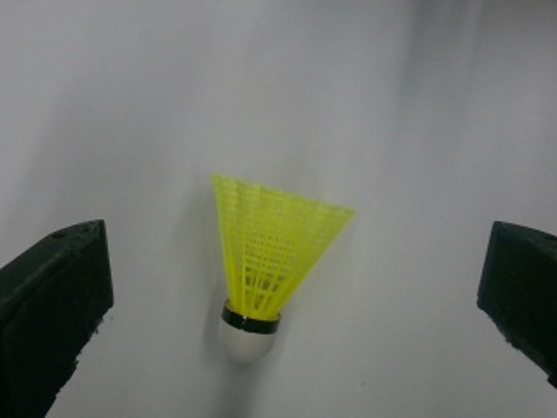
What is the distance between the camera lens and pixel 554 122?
0.729 feet

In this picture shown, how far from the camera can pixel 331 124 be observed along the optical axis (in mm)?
216

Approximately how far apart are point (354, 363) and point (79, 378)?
0.446 ft

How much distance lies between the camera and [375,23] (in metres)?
0.23

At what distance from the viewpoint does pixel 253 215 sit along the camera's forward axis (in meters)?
0.16

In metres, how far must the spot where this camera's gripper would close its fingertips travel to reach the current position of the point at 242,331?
0.07

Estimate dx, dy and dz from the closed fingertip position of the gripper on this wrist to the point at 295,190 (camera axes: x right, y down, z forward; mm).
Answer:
(4, -17, 93)

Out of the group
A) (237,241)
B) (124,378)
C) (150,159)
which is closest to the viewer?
(237,241)

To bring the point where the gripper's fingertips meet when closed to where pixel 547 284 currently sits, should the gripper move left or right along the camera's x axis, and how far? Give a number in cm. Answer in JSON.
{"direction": "right", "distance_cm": 4.7}

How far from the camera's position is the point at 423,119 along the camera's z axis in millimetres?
220

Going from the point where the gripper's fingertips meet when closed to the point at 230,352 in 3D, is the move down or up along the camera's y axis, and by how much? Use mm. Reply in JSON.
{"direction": "down", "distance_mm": 57}

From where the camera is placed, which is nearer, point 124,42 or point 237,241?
point 237,241

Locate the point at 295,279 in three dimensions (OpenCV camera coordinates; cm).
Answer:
(0.7, 3.1, 16.6)

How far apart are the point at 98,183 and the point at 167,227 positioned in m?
0.05

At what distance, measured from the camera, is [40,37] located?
0.717 feet

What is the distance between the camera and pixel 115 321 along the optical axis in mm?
187

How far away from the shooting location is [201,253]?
19.7 centimetres

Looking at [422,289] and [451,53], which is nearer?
[422,289]

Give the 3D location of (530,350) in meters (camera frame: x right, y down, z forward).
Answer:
(0.050, 0.029, 0.078)

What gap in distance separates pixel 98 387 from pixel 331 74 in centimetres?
20.9

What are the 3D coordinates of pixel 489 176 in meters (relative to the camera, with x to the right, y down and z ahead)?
(0.117, -0.018, 0.214)

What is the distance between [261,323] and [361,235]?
2.88 inches

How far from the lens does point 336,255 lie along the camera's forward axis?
0.657ft

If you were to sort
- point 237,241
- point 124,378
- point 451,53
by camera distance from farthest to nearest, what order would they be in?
point 451,53, point 124,378, point 237,241

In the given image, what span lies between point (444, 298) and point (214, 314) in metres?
0.12

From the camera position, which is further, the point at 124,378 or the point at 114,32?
the point at 114,32

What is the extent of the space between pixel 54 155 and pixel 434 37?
0.23m
